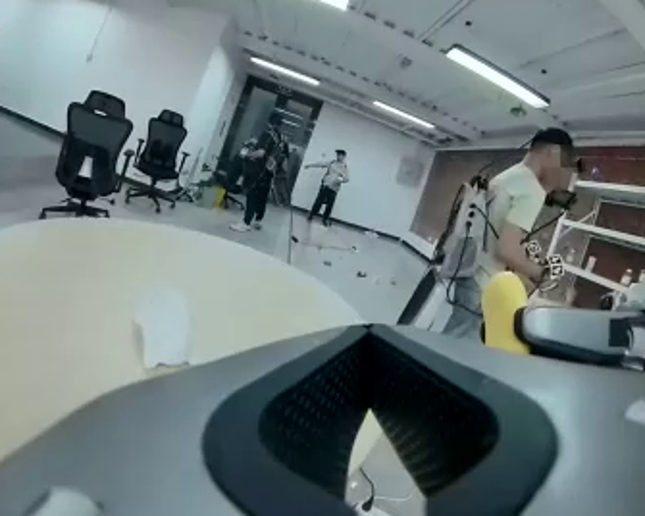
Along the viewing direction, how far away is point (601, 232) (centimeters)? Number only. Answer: 214.5
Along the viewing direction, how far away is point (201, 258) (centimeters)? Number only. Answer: 93.6
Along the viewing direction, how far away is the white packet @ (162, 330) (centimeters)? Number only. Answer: 46.8
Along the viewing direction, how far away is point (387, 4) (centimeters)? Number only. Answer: 213.2
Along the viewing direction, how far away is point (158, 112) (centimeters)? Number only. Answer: 369.8
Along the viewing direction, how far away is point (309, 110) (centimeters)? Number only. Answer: 489.4
